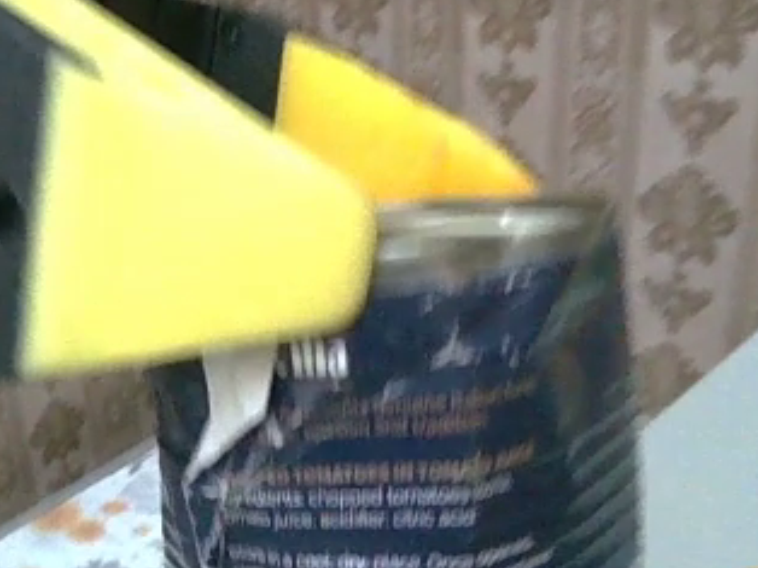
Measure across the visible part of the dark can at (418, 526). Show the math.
True size ≈ 6.5 cm
Edges: (166, 532), (639, 521)
Size in the image = sqrt((639 - 166)^2 + (532 - 521)^2) = 473 px
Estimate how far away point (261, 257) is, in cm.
10.3
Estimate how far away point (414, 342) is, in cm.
10.8
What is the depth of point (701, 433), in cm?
31.4
